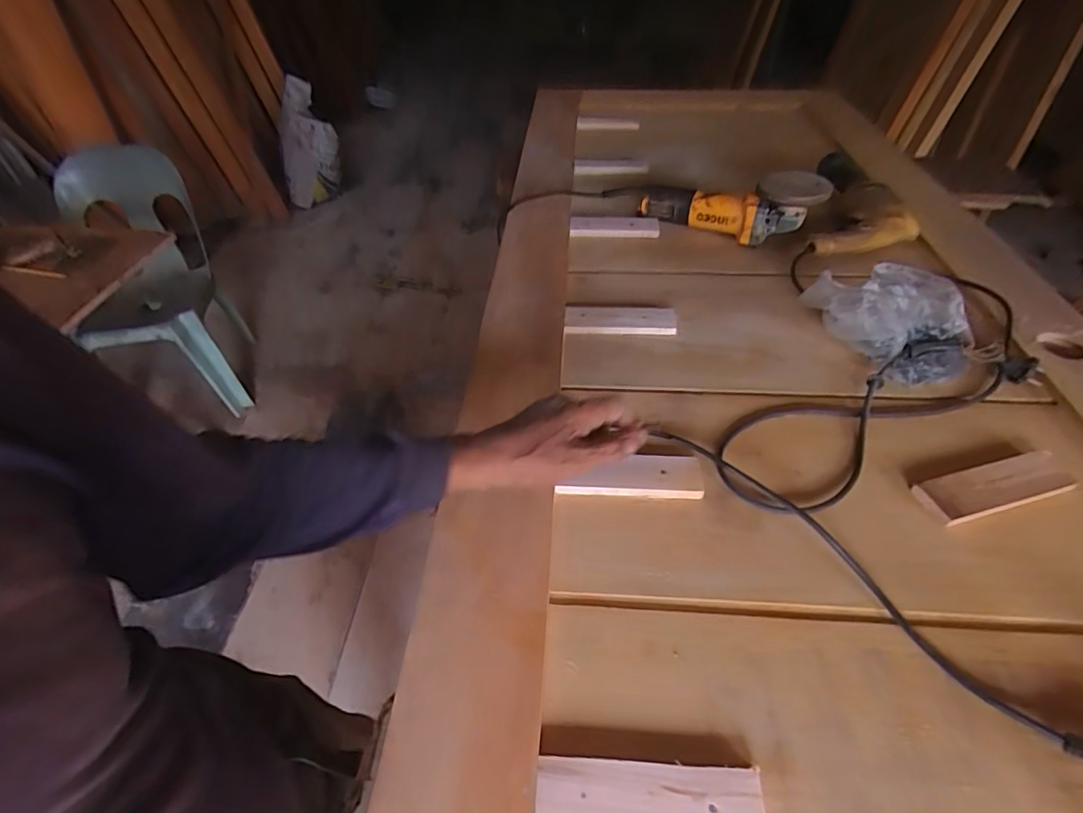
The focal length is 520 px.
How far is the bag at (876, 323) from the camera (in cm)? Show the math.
Endpoints: (800, 299), (963, 299)
Physical size ≈ 20.3 cm
Apparent size = 963 - 800 = 163 px
Distance = focal length * physical size / apparent size = 520 * 20.3 / 163 = 64.8 cm
